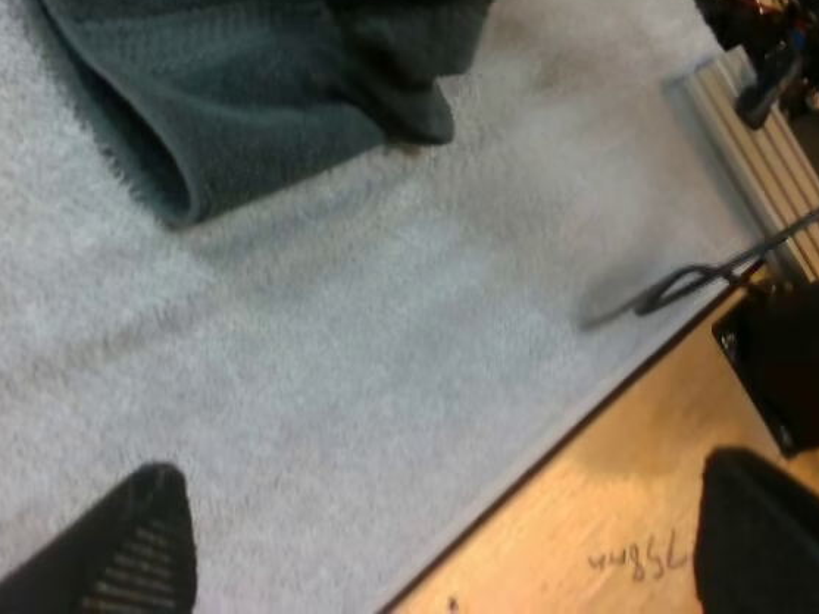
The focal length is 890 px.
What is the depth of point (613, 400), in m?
0.440
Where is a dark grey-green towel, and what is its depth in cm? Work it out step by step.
Position in the image: (222, 85)
Opposite edges: (58, 71), (471, 58)
Size in pixels = sqrt((471 - 58)^2 + (71 - 58)^2) = 413 px
Physical size: about 16.6 cm
Depth = focal length * physical size / size in pixels = 890 * 16.6 / 413 = 35.8 cm
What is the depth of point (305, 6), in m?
0.400
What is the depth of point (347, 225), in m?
0.384
